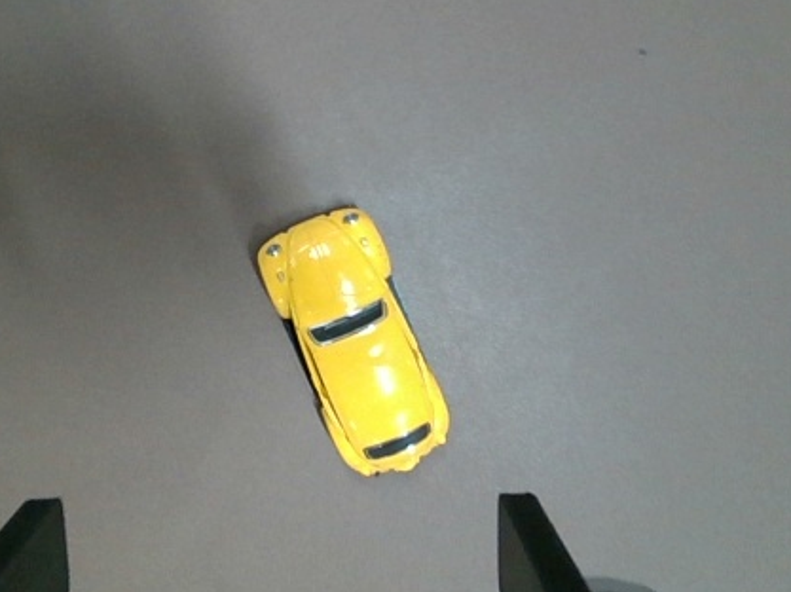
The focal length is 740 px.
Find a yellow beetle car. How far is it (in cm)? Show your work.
Location: (325, 268)
Opposite edges: (307, 221), (406, 470)
Size in pixels = sqrt((406 - 307)**2 + (470 - 221)**2) = 268 px
True size ~ 10.3 cm
Depth = focal length * true size / size in pixels = 740 * 10.3 / 268 = 28.4 cm
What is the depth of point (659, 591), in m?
0.32
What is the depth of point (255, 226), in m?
0.29
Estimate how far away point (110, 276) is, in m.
0.29
